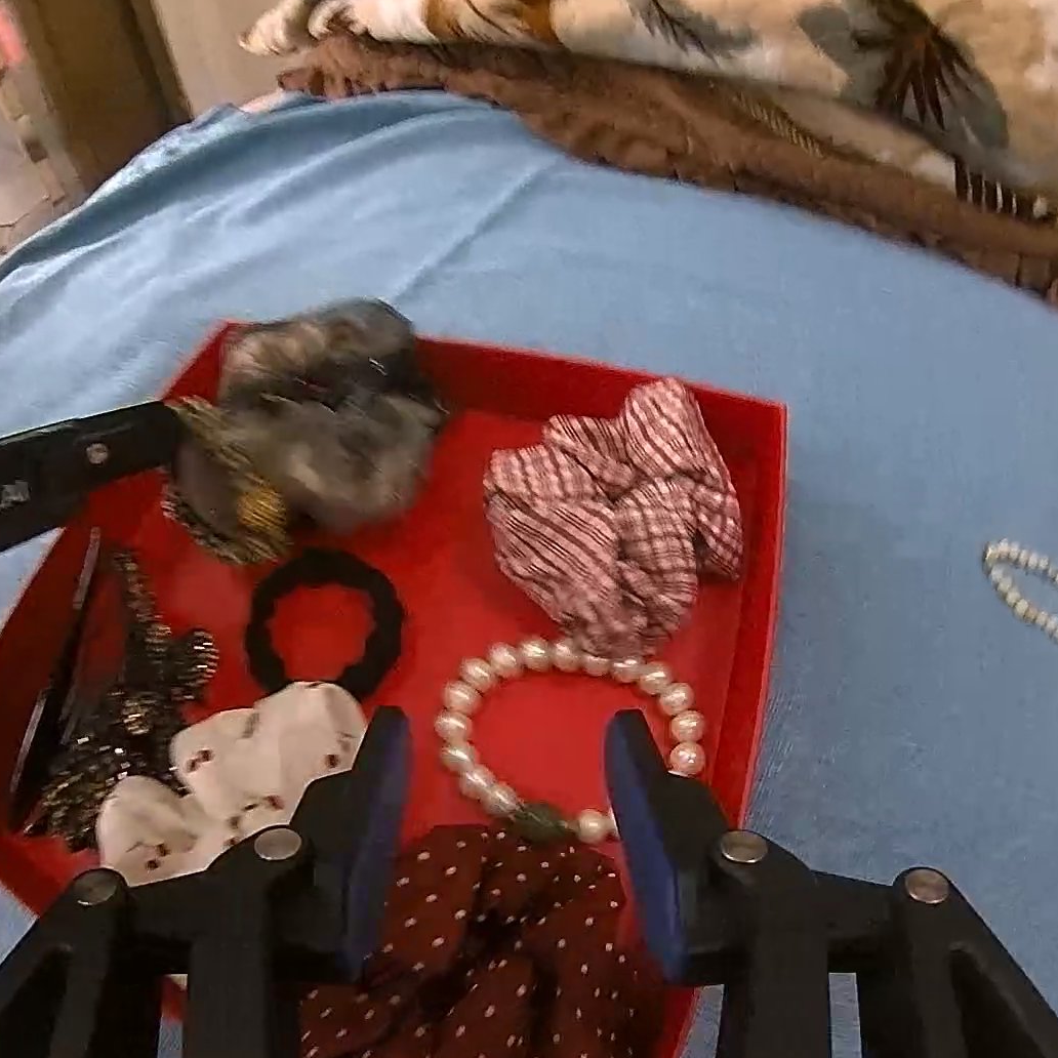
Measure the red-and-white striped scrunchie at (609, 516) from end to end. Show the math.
Real size ≈ 7.5 cm
Opposite edges: (566, 417), (667, 637)
Apparent size = √((667 − 566)² + (637 − 417)²) = 242 px
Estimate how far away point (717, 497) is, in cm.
18.4
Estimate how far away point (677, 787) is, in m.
0.092
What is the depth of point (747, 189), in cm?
36.2
